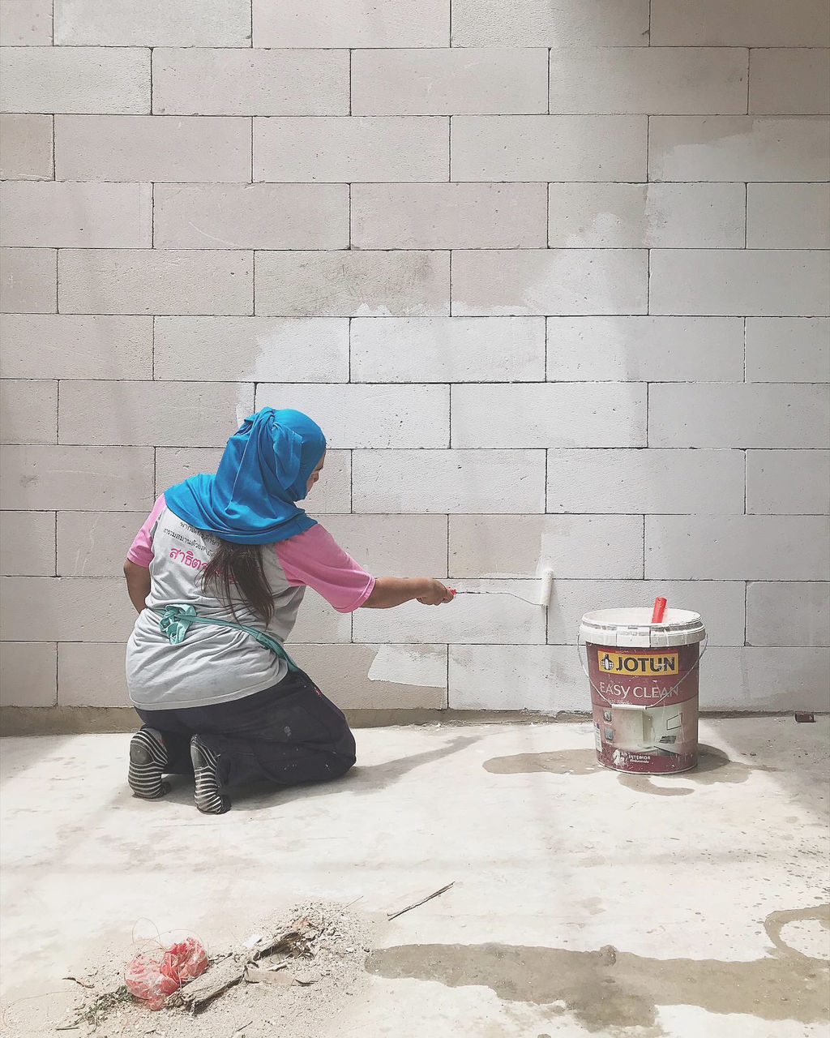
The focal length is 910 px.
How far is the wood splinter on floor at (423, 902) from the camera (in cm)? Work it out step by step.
Opposite edges: (387, 919), (454, 885)
True size ≈ 16.5 cm
Apparent size = √((454 - 387)² + (919 - 885)²) = 75 px
Depth = focal length · true size / apparent size = 910 · 16.5 / 75 = 200.2 cm
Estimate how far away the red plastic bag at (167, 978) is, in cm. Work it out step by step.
Opposite edges: (132, 997), (198, 940)
True size ≈ 16.0 cm
Apparent size = √((198 - 132)² + (997 - 940)²) = 87 px
Depth = focal length · true size / apparent size = 910 · 16.0 / 87 = 167.4 cm
